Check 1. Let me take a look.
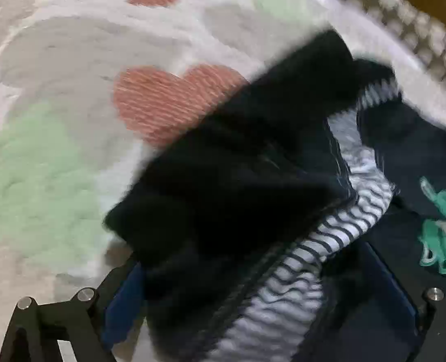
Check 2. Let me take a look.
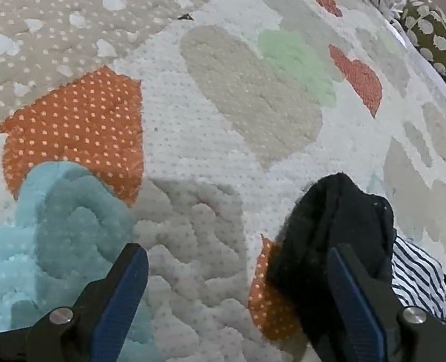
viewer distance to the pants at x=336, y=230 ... 171 mm
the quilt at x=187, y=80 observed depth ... 202 mm
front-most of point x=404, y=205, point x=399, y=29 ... point x=404, y=205
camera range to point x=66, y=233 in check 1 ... 100 mm
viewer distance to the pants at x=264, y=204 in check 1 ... 105 mm
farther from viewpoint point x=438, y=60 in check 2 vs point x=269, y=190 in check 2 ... point x=438, y=60 in check 2
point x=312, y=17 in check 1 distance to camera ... 257 mm
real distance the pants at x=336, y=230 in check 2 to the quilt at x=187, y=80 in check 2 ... 127 mm
